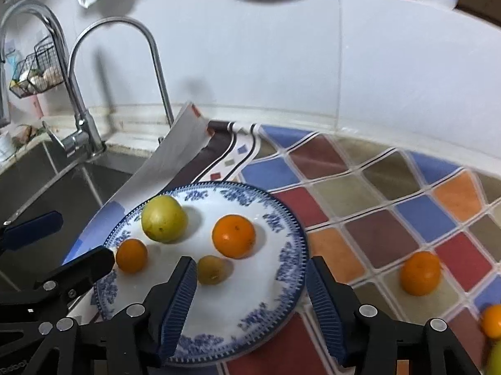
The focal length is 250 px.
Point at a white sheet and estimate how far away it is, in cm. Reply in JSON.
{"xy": [174, 157], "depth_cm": 35.3}
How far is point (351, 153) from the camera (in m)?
0.328
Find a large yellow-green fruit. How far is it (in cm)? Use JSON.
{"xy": [164, 220], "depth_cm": 23.7}
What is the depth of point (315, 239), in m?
0.251
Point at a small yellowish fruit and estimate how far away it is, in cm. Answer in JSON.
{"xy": [211, 269], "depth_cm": 20.9}
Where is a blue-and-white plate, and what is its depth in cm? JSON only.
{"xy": [289, 252], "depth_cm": 23.0}
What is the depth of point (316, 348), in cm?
16.6
